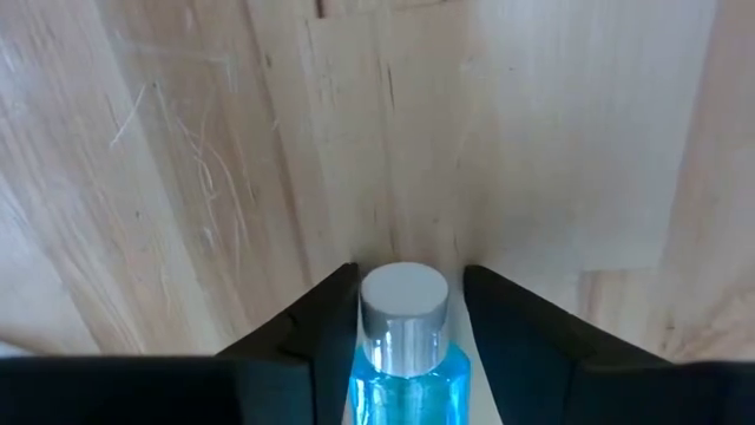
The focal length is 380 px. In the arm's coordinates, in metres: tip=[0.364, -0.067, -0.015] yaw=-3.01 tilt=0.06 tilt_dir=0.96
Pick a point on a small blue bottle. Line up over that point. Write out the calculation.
Small blue bottle: at (407, 372)
Spot straight below the gripper: (414, 280)
Offset right in the picture ≈ -0.002 m
Offset up in the picture ≈ -0.011 m
Picture right, in the arm's axes = (cos(yaw), sin(yaw)) = (cos(-3.01), sin(-3.01)) = (-0.991, -0.131)
Picture up, in the arm's axes = (-sin(yaw), cos(yaw)) = (0.131, -0.991)
Move = offset right × picture right + offset up × picture up = -0.002 × (-0.991, -0.131) + (-0.011) × (0.131, -0.991) = (0.001, 0.011) m
New position = tip + move = (0.364, -0.067) + (0.001, 0.011) = (0.365, -0.056) m
Distance to move = √(0.001² + 0.011²) = 0.011 m
Lined up to begin with (within 0.02 m)? 0.011 < 0.02, so yes
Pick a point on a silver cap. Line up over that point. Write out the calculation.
Silver cap: at (404, 306)
Spot straight below the gripper: (414, 280)
Offset right in the picture ≈ -0.003 m
Offset up in the picture ≈ 0.006 m (as if seen from straight overhead; perspective puts the point's pixel below the landing spot)
Picture right, in the arm's axes = (cos(yaw), sin(yaw)) = (cos(-3.01), sin(-3.01)) = (-0.991, -0.131)
Picture up, in the arm's axes = (-sin(yaw), cos(yaw)) = (0.131, -0.991)
Move = offset right × picture right + offset up × picture up = -0.003 × (-0.991, -0.131) + 0.006 × (0.131, -0.991) = (0.004, -0.006) m
New position = tip + move = (0.364, -0.067) + (0.004, -0.006) = (0.368, -0.073) m
Distance to move = √(0.004² + (-0.006)²) = 0.007 m
Lined up to begin with (within 0.02 m)? 0.007 < 0.02, so yes
